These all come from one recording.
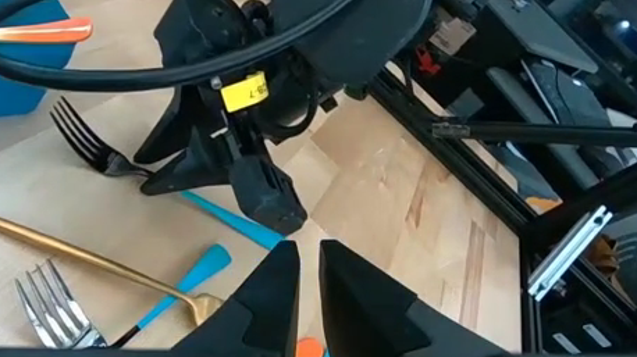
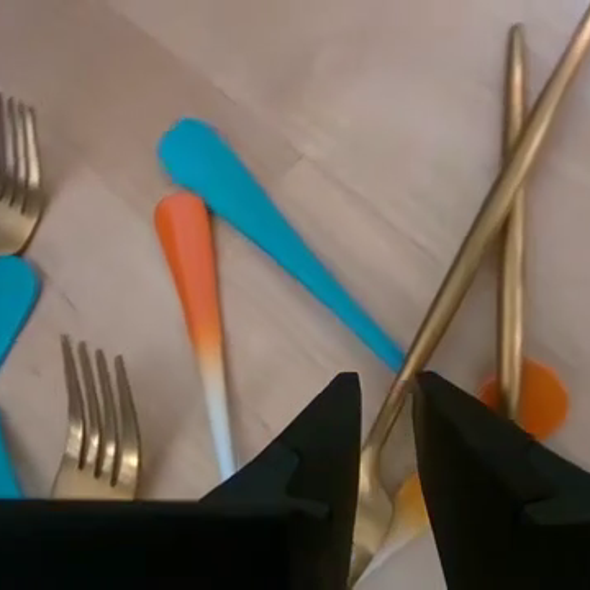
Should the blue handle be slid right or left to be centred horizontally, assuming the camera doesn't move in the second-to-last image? right
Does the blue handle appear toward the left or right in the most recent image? left
